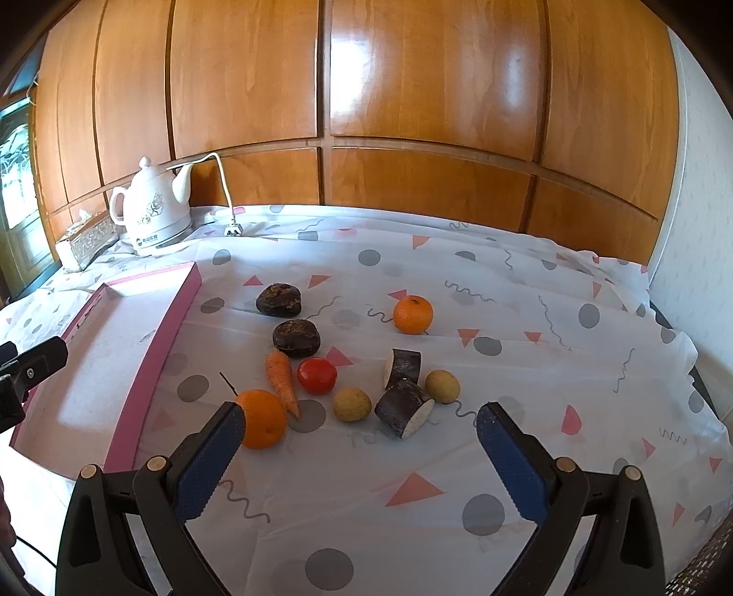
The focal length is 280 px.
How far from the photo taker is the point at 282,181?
480 millimetres

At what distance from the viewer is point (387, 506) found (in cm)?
14.3

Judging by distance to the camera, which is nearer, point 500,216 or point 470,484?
point 470,484

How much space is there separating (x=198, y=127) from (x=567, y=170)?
0.726 m

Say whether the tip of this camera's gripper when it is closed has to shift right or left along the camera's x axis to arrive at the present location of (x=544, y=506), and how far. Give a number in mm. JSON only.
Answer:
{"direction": "right", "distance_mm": 48}

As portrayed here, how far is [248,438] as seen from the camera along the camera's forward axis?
156mm

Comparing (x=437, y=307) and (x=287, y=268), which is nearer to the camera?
(x=437, y=307)

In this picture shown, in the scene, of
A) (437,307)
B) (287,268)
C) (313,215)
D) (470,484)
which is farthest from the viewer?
(313,215)

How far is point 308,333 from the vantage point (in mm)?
239

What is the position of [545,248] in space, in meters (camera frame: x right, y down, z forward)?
(0.341, -0.130, 0.424)

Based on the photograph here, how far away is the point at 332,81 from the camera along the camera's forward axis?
34.7cm

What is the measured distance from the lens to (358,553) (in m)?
0.118

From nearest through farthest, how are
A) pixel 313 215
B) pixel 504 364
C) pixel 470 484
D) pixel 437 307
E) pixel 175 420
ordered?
pixel 470 484
pixel 175 420
pixel 504 364
pixel 437 307
pixel 313 215

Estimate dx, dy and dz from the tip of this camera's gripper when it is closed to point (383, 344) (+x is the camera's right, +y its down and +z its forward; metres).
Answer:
(0.021, -0.013, 0.132)

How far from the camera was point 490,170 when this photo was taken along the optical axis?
0.396m

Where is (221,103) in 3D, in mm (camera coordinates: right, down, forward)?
(-274, -425, 381)

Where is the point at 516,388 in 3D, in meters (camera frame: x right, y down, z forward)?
(0.139, 0.061, 0.218)

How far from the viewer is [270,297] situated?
274 mm

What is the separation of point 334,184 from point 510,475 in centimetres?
50.6

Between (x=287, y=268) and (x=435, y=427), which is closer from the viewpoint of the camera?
(x=435, y=427)

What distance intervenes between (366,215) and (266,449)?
0.411 m

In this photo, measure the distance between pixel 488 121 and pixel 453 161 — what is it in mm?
99

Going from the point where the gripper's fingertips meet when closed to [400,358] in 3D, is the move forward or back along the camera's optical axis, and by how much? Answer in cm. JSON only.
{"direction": "forward", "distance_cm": 7.6}

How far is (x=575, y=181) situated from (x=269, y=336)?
1.850ft

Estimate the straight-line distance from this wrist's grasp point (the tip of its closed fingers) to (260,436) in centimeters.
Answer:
7.9

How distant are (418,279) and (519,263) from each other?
15.4 cm

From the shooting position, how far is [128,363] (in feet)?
0.696
